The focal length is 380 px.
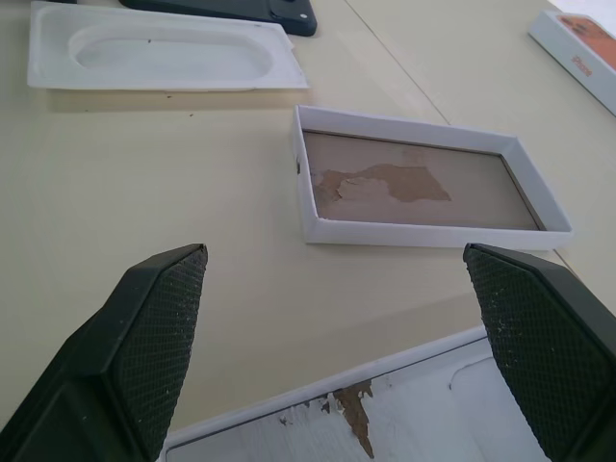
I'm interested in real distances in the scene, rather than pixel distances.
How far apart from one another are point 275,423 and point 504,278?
0.353 ft

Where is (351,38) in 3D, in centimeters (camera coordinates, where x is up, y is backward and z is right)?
(17.9, -35.0, 4.5)

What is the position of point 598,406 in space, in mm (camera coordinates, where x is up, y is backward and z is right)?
(-28, -59, 46)

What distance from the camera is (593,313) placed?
0.206 feet

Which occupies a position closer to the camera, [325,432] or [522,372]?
[522,372]

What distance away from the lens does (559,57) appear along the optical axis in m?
0.421

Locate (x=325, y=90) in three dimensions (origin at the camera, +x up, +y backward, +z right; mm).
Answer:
(108, -292, 18)

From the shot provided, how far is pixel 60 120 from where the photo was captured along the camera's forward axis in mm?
212

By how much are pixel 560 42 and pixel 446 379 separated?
428 mm

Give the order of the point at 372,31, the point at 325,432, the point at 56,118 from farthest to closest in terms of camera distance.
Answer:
the point at 372,31 > the point at 56,118 > the point at 325,432

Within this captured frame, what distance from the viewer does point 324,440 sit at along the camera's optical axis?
0.492 feet

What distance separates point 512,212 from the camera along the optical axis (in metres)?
0.264

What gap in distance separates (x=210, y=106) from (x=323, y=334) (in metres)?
0.163

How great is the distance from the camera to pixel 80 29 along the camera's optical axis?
0.822 feet

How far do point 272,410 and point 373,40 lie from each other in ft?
1.098

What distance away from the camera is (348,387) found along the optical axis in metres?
0.164

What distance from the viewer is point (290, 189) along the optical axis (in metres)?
0.223

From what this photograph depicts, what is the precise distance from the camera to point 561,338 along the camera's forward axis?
0.065 m

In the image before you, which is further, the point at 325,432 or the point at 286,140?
the point at 286,140

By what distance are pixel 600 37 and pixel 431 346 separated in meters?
0.460

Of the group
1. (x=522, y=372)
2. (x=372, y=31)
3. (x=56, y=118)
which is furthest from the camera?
(x=372, y=31)

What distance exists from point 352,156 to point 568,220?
0.489 feet

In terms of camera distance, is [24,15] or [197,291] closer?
[197,291]
